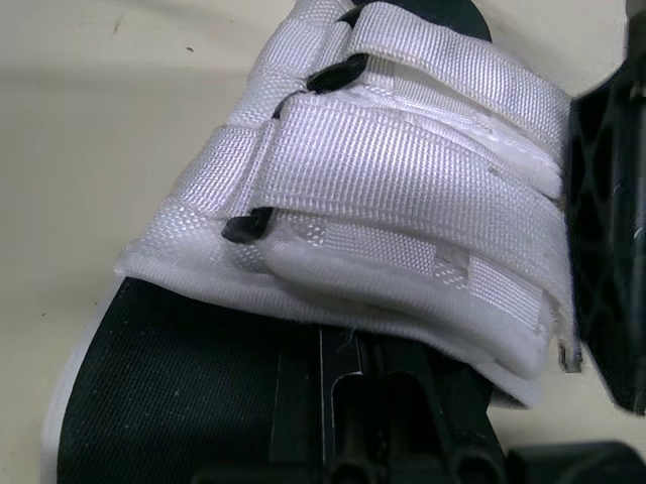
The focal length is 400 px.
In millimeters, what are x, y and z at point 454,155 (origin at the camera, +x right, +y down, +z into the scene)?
(24, -16, 71)

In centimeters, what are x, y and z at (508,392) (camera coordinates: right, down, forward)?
(3.4, 2.8, 7.2)

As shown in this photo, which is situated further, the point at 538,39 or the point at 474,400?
the point at 538,39

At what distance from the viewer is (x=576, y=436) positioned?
4.51 inches

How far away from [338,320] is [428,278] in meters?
0.017

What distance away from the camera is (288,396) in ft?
0.207

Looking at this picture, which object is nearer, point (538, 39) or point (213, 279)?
point (213, 279)

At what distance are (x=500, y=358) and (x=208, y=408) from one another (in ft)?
0.190

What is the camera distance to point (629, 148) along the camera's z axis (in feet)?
0.243

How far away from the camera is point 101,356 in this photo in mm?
79

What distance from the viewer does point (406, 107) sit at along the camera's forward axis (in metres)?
0.075

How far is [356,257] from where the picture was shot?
0.208 feet

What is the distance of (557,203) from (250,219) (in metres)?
0.061

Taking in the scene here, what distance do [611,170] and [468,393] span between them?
0.171ft

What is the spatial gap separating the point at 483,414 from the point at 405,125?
0.050 metres

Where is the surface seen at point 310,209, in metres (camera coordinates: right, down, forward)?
(-0.002, -0.005, 0.063)

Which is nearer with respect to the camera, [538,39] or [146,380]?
[146,380]

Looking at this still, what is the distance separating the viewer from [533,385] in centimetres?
7.3

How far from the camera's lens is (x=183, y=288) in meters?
0.072

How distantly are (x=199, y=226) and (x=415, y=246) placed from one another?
3.7 centimetres

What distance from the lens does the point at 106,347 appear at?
79 millimetres
